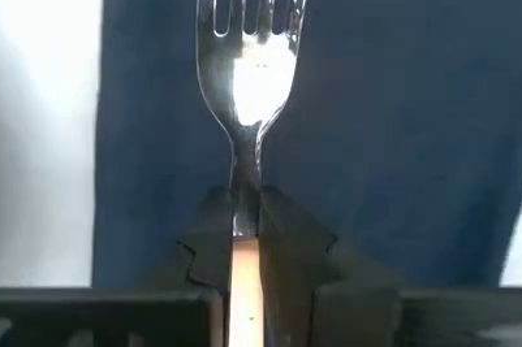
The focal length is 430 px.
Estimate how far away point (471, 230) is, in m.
0.121
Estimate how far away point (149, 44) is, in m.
0.126
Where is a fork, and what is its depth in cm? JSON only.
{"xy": [244, 60], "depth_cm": 10.5}
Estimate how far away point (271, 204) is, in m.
0.092
